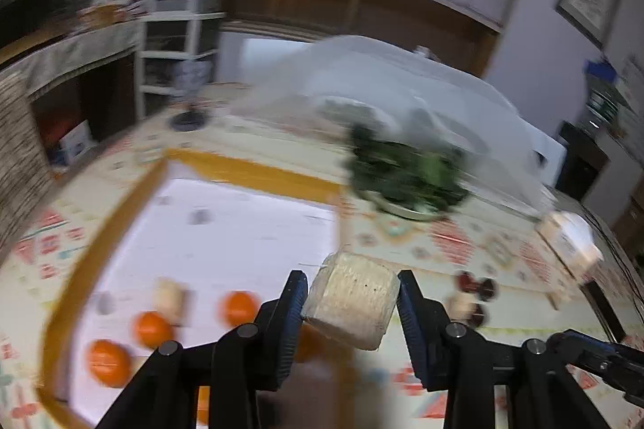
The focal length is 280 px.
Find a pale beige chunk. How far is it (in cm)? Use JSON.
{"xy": [354, 305], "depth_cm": 10.0}
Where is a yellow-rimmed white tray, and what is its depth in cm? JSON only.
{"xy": [247, 167], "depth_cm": 30.7}
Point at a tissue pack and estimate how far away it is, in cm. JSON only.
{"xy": [568, 239], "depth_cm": 40.5}
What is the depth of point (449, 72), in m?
0.498
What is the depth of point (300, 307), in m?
0.103
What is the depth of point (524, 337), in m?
0.266
